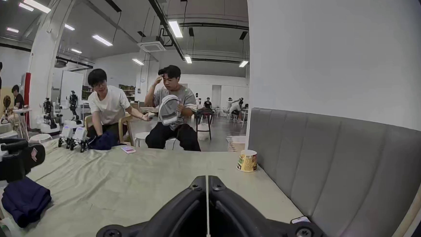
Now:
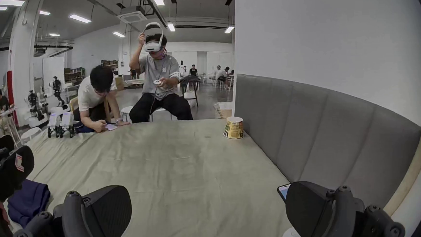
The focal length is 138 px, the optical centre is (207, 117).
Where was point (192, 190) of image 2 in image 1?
hidden
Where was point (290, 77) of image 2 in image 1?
[304, 109]
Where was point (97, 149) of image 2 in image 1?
[107, 168]
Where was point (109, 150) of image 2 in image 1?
[119, 171]
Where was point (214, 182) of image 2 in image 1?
hidden
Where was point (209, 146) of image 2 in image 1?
[221, 178]
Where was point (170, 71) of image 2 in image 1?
[185, 102]
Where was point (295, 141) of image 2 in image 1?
[310, 173]
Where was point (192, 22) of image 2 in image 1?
[208, 55]
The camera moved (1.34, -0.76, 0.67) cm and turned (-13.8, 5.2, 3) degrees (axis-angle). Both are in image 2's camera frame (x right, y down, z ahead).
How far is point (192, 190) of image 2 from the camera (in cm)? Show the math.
Same point in image 1: hidden, so can't triangulate
Depth ≈ 44.2 cm
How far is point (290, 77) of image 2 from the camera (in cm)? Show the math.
Same point in image 1: (304, 109)
Lens distortion: too large to triangulate
Depth ≈ 50.3 cm
